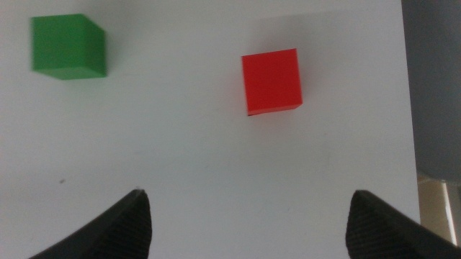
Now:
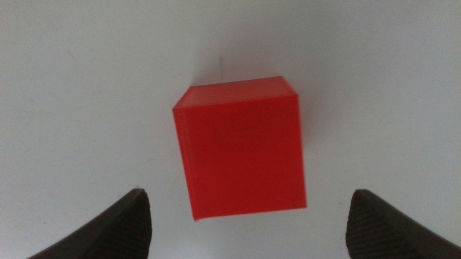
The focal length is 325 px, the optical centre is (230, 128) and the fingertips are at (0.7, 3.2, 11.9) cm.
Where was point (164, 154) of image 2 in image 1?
[228, 104]
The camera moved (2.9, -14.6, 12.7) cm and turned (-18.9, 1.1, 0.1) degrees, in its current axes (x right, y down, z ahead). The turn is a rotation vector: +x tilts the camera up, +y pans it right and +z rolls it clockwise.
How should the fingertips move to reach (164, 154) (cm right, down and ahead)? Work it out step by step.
Match in image 1: (228, 104)
Lens distortion: small
Without the rotation = (228, 104) rotated by (18.9, -1.1, -0.1) degrees = (221, -11)
Disparity in y = -11 - 154 = -165 px
Pixels from centre = -11 - 128 = -139 px
Depth = (focal length · move down - pixels from centre · move ahead) / disparity = (325 · (-14.6) - (-139) · 12.7) / (-165) = (-4745 - (-1765.3)) / (-165) = -2979.7 / (-165) = 18.1 cm
Right of the camera = (x - centre x) · depth / focal length = (164 - 230) · 18.1 / 325 = -3.7 cm
Down from the camera = (y - centre y) · depth / focal length = (154 - 128) · 18.1 / 325 = 1.4 cm
From the fingertips = (right, down, depth) - fingertips = (-3.7, 1.4, 18.1) - (0.7, 3.2, 11.9) = (-4.4, -1.8, 6.2) cm
Between the fingers? no
